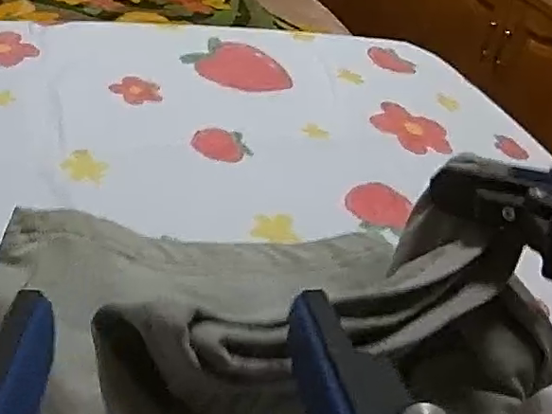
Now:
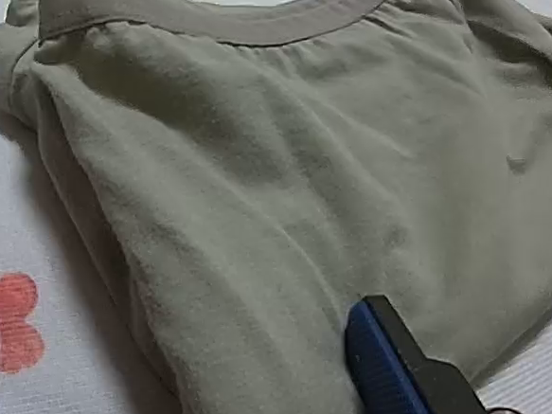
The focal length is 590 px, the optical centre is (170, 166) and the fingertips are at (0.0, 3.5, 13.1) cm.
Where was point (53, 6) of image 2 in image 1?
[39, 259]
